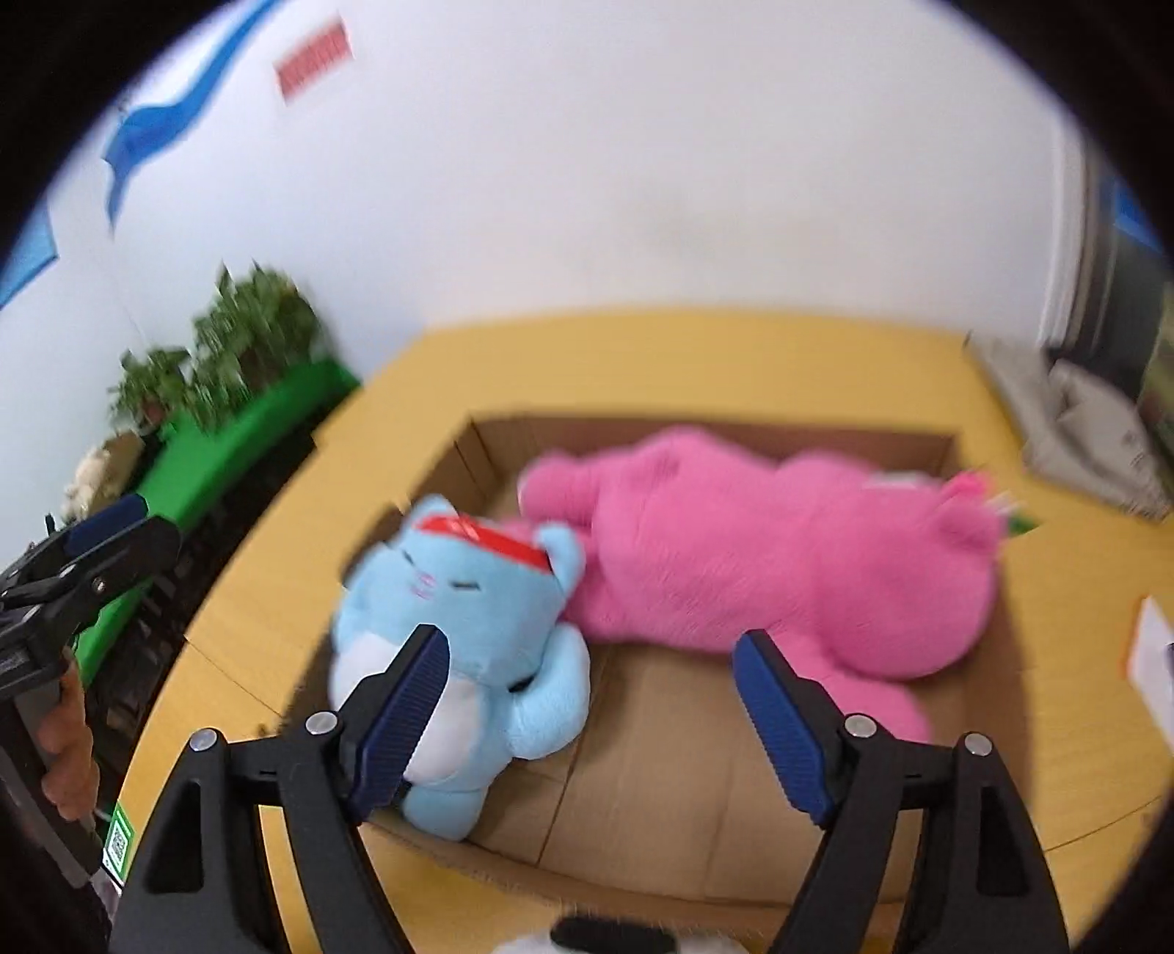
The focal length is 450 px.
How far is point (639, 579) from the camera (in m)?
0.255
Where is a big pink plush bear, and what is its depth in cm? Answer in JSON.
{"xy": [866, 571], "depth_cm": 20.8}
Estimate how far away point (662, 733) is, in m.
0.256
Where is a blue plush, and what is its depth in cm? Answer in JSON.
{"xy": [519, 684], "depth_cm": 24.7}
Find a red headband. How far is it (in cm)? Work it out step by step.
Position in the image: (450, 525)
Edges: (426, 517), (548, 558)
Size in the image = √((548 - 426)² + (558 - 517)²) = 129 px
True size ≈ 7.7 cm
Depth = focal length · true size / size in the image = 450 · 7.7 / 129 = 26.9 cm
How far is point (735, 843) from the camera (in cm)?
19.7
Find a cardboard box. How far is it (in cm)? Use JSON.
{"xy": [662, 816], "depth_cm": 21.8}
